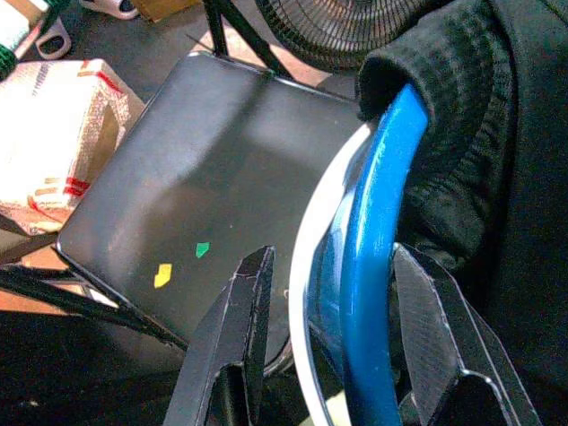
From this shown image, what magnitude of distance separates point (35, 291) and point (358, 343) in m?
0.392

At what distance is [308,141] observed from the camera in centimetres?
47.2

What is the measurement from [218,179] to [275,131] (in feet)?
0.325

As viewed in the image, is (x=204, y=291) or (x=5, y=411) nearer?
(x=5, y=411)

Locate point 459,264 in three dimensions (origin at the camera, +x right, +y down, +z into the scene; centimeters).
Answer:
(8.7, 2.5, 17.7)

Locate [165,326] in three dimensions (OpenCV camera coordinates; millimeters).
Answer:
(-135, 129, 417)

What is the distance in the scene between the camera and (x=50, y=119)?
0.748 m

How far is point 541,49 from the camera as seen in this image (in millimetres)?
119

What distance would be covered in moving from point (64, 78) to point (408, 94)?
0.882m

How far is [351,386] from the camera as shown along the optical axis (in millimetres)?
100

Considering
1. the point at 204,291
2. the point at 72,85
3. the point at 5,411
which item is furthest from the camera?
the point at 72,85

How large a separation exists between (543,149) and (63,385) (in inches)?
15.64

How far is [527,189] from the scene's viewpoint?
0.460ft

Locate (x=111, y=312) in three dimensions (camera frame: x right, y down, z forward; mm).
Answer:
(-200, 115, 424)

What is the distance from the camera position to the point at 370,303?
0.101m

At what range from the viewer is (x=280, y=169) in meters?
0.467

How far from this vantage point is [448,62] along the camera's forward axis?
0.120m

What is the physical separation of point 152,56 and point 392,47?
1.059m

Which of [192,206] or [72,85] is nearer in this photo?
[192,206]

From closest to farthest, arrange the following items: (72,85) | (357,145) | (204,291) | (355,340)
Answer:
(355,340), (357,145), (204,291), (72,85)

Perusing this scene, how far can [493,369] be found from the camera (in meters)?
0.066

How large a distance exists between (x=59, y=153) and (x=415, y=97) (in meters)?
0.768

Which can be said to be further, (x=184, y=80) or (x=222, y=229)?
(x=184, y=80)
